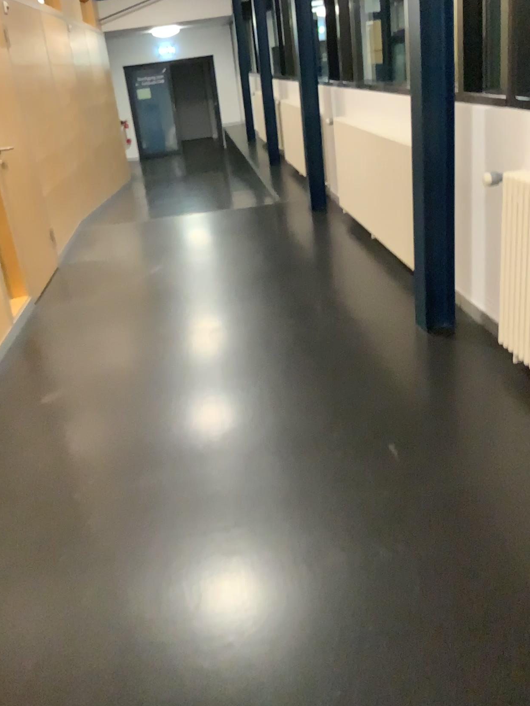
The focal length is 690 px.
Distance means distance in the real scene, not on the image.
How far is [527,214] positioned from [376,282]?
1.76m

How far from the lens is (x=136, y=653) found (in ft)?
5.91

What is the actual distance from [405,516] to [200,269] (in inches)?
122

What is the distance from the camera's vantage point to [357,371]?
10.4 feet

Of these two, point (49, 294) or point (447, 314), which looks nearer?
point (447, 314)

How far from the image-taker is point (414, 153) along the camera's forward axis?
3.17m

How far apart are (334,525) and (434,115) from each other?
1.92m

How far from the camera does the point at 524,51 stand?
2851mm

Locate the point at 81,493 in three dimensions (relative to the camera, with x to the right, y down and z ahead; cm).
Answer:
(-67, 51, 251)

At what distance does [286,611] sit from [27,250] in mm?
3474

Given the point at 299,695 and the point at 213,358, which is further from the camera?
the point at 213,358

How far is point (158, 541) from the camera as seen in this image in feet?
7.25

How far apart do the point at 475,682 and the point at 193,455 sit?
4.39ft

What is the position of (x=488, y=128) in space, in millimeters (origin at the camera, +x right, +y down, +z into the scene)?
(1002, -1007, 3057)

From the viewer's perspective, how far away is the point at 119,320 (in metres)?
4.16

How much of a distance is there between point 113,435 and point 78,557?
759 millimetres

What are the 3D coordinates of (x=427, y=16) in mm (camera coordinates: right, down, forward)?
(717, -1482, 2977)

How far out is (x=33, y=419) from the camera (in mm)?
3106

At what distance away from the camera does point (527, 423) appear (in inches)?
104

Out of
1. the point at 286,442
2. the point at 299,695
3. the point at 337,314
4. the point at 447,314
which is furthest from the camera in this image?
the point at 337,314

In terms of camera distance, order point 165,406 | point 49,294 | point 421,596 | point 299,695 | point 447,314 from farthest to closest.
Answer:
point 49,294 → point 447,314 → point 165,406 → point 421,596 → point 299,695

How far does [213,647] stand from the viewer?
1.80 m

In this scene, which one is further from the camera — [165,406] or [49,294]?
[49,294]
